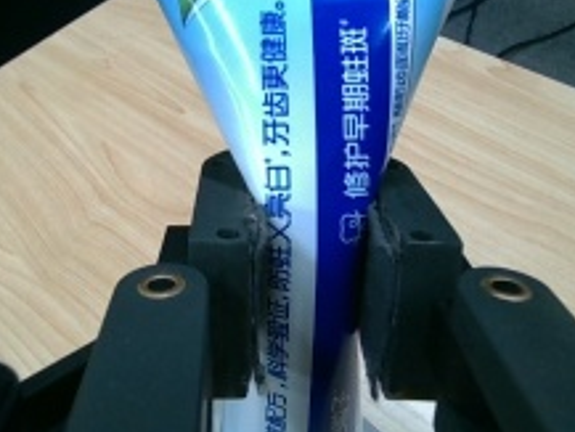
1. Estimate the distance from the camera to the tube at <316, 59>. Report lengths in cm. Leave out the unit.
7.1
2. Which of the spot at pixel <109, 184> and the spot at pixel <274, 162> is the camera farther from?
spot at pixel <109, 184>
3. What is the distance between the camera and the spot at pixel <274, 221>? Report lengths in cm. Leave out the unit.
8.3
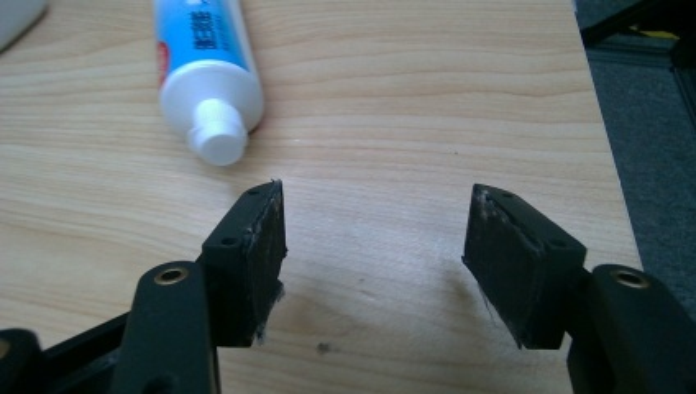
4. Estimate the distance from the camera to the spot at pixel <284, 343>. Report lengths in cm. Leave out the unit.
11.2
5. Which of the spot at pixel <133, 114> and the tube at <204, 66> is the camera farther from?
spot at pixel <133, 114>
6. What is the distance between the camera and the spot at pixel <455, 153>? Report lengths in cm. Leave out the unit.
14.5
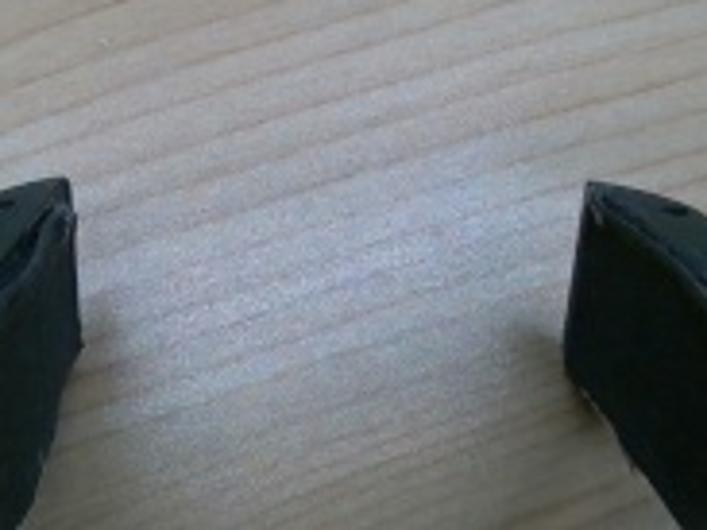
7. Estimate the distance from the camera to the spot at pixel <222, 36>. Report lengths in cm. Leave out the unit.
13.2
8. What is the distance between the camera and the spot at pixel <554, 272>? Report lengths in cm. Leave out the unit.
12.6
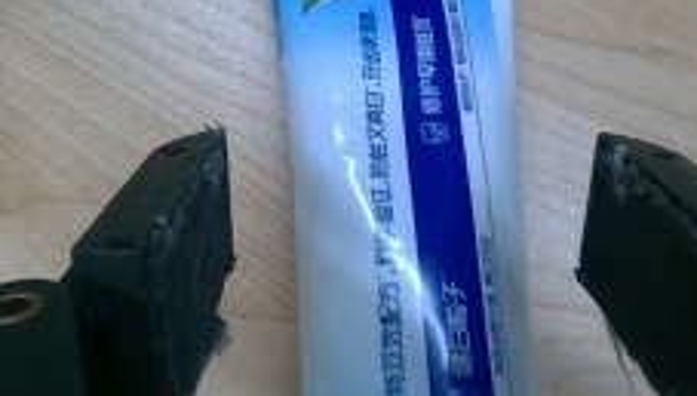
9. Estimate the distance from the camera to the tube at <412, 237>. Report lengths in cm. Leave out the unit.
11.6
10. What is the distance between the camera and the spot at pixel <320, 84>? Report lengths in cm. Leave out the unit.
12.9
